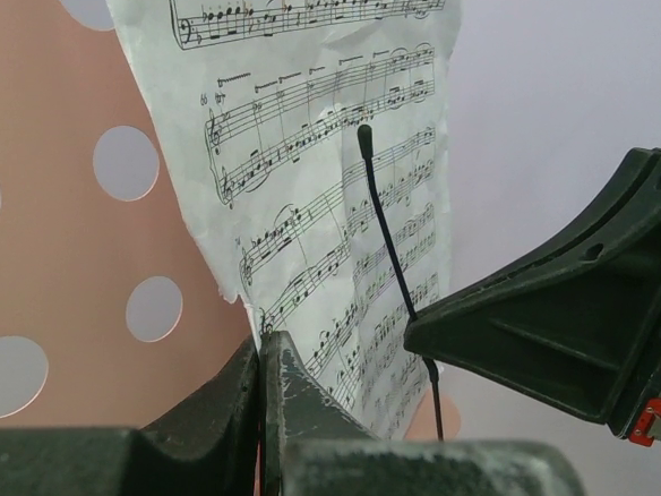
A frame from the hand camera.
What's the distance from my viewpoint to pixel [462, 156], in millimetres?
About 566 mm from the camera.
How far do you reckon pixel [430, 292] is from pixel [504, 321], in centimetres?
My estimate is 5.9 cm.
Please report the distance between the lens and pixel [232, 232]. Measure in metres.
Depth: 0.122 m.
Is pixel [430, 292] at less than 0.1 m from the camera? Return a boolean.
False
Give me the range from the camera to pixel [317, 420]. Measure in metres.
Depth: 0.082 m.
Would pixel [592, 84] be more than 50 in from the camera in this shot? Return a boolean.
False
